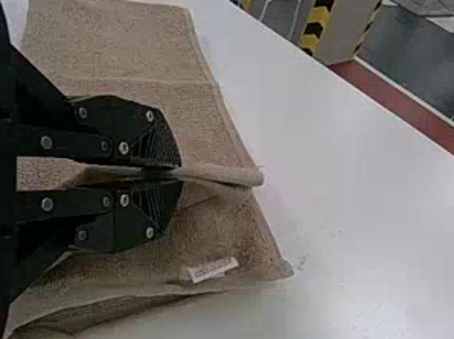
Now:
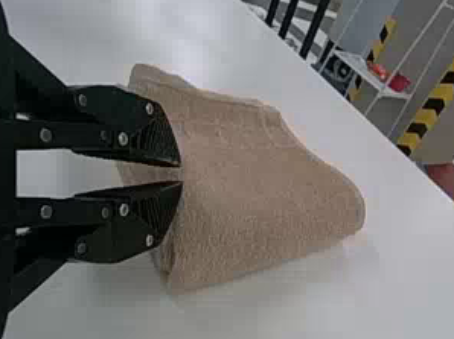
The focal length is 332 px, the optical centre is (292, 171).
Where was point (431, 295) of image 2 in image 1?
[285, 115]
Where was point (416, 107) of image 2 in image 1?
[308, 6]
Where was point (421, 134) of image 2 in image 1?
[318, 34]
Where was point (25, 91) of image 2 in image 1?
on the gripper
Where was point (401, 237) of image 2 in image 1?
[262, 84]
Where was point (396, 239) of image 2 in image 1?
[258, 85]
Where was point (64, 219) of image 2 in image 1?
on the gripper
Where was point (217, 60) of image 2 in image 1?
out of view
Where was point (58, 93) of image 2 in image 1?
on the gripper
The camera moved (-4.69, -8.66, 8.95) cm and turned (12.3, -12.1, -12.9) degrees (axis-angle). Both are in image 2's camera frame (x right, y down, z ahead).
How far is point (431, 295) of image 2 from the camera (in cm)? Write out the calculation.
In image 1: (285, 115)
Lens distortion: small
With the camera's turn undone = (285, 115) rotated by (-12.3, 12.1, 12.9) degrees = (360, 194)
Parallax in y = 194 - 295 = -101 px
Pixels from centre = 194 - 171 = 23 px
Depth = (focal length * move down - pixels from centre * move ahead) / parallax = (332 * (-8.66) - 23 * 8.95) / (-101) = (-2875.12 - 205.85) / (-101) = -3080.97 / (-101) = 30.5 cm
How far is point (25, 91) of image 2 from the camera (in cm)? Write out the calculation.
In image 1: it moves with the camera, so can't triangulate
Depth by eye ~ 11.4 cm
